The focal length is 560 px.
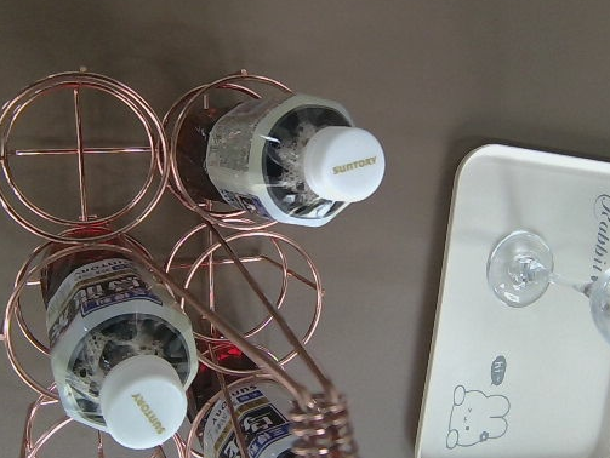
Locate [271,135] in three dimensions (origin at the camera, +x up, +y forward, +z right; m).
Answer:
(0.046, 0.274, -0.017)

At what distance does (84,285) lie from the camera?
292 mm

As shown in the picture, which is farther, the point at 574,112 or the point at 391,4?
the point at 574,112

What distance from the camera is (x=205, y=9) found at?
1.343 feet

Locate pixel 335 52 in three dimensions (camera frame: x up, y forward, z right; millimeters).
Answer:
(140, 444, 24)

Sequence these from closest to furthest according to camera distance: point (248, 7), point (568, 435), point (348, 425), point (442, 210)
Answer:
point (348, 425) < point (248, 7) < point (442, 210) < point (568, 435)

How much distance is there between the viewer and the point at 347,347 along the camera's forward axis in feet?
1.577

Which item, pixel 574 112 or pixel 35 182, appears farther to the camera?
pixel 574 112

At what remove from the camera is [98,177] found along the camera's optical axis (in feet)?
1.321

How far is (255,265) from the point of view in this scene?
447 mm

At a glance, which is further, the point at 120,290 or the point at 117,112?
the point at 117,112

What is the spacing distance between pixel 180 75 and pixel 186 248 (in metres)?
0.130

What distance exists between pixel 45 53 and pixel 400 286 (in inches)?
13.01

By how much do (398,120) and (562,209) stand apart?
0.185 meters

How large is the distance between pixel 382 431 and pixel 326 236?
0.597 ft

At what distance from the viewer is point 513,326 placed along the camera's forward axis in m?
0.529

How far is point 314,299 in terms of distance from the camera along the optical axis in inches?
18.40

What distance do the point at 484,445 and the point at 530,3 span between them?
40.2 cm

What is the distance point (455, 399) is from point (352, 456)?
39.0 cm

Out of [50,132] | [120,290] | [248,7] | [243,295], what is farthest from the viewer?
[243,295]

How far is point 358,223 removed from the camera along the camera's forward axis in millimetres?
469

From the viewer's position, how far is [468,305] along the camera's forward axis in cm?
51.1

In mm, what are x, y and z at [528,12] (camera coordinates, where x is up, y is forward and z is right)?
(189, 491, 195)
